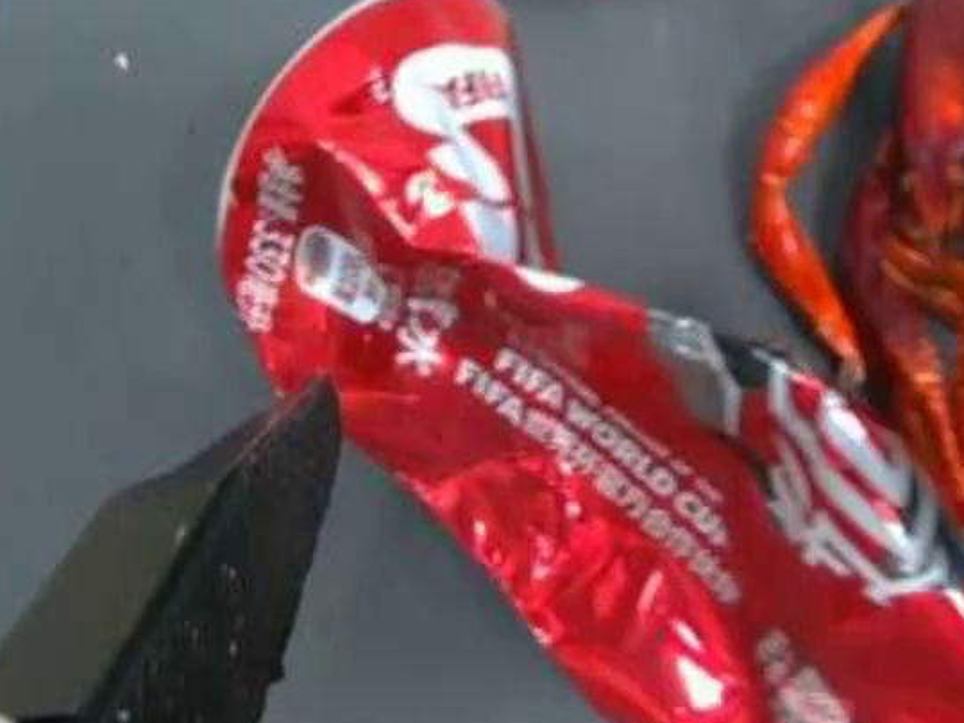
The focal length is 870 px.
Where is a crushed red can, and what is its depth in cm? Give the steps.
Location: (705, 530)
Opposite edges: (533, 631), (805, 372)
Size in the image = √((805 - 533)² + (631 - 372)²) = 376 px
True size ≈ 5.3 cm
Distance = focal length × true size / size in the image = 870 × 5.3 / 376 = 12.3 cm
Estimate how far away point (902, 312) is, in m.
0.18
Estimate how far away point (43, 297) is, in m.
0.16
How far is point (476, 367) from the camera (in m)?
0.13
